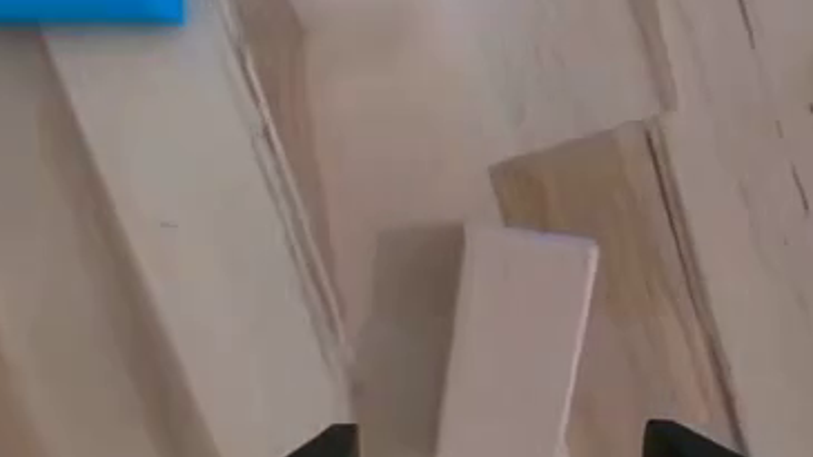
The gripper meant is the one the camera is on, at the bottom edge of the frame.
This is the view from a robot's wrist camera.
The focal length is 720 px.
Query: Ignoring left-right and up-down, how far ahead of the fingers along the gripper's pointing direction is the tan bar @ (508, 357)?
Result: 2.6 inches
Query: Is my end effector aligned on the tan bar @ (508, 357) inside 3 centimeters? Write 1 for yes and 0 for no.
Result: 1
